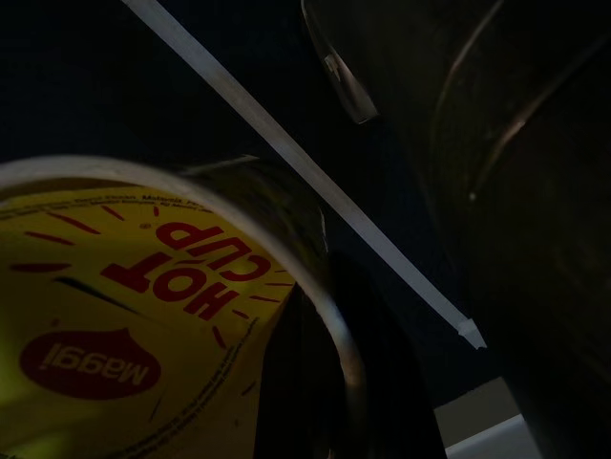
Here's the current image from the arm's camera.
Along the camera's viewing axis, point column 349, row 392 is 2.4 inches out.
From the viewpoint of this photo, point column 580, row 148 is 3.3 inches away.
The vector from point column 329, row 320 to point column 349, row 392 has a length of 0.5 inches.
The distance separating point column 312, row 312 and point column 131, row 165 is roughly 1.5 inches.
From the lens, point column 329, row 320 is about 2.4 inches away.
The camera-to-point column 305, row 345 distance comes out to 2.5 inches.
